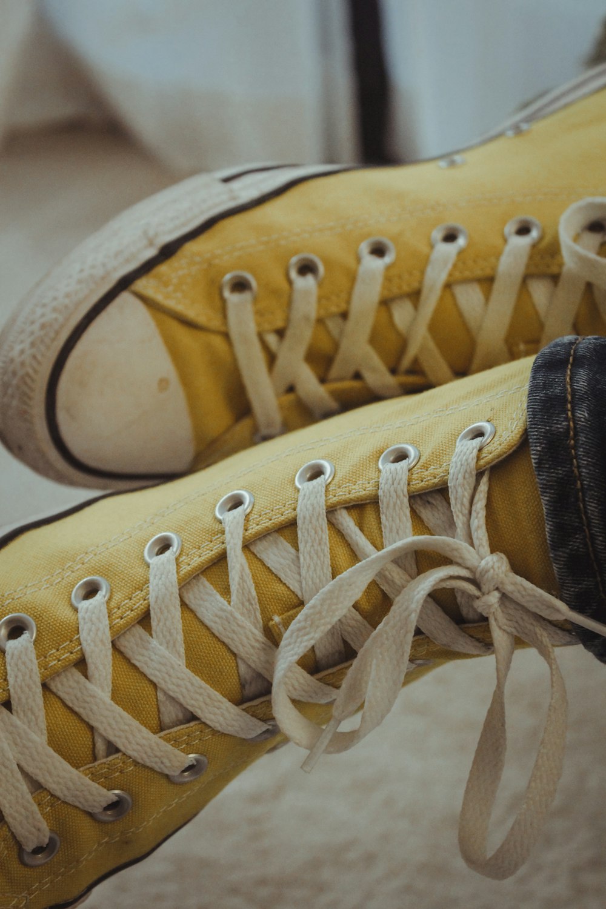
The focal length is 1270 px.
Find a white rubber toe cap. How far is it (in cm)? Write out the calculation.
Position in the image: (125, 396)
Edges: (110, 303), (139, 474)
Apparent span = √((139 - 110)² + (474 - 303)²) = 173 px
Physical span ≈ 6.4 cm
Distance from the camera = focal length · physical span / apparent span = 1270 · 6.4 / 173 = 47.0 cm
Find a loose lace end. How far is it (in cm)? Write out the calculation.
Position in the image: (320, 746)
Edges: (305, 772), (336, 719)
Apparent span = √((336 - 305)² + (772 - 719)²) = 61 px
Physical span ≈ 1.9 cm
Distance from the camera = focal length · physical span / apparent span = 1270 · 1.9 / 61 = 39.6 cm
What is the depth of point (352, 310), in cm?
47.6
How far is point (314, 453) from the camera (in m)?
0.427
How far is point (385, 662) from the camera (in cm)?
38.6
